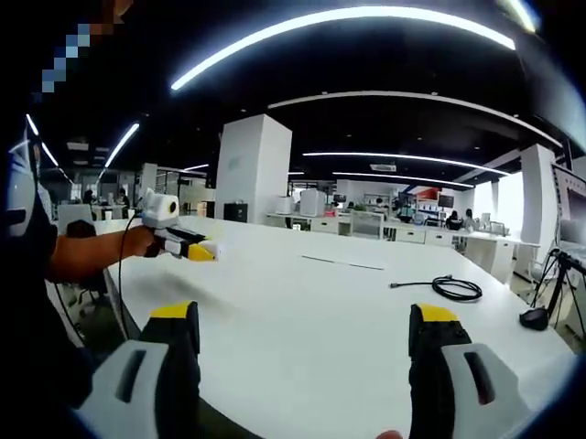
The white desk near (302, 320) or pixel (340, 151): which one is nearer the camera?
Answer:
white desk near (302, 320)
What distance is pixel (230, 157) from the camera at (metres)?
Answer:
3.3
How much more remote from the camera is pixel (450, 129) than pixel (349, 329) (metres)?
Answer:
2.4
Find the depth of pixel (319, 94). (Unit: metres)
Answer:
2.6
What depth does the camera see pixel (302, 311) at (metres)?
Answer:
0.3
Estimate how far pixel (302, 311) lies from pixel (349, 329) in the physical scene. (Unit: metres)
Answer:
0.1
